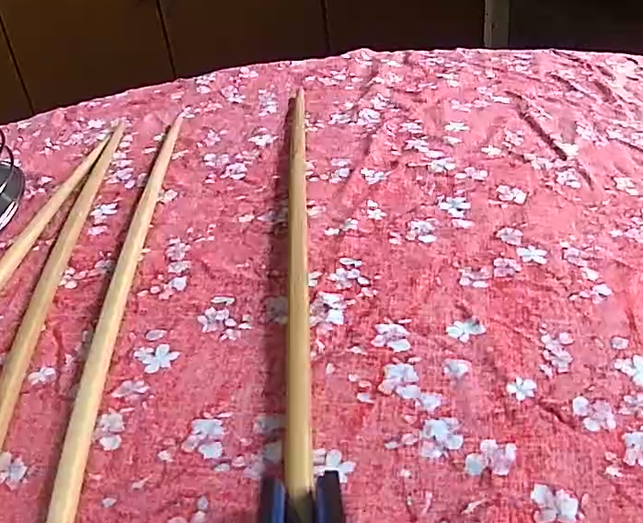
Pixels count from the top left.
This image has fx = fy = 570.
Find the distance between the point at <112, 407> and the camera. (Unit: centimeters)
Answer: approximately 14.6 cm
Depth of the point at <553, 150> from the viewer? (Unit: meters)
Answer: approximately 0.240 m
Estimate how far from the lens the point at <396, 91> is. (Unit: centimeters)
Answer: approximately 28.9 cm
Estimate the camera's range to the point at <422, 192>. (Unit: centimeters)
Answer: approximately 21.5 cm
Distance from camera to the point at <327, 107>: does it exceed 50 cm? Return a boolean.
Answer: false
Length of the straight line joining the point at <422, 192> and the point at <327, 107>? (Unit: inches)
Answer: approximately 3.4 in
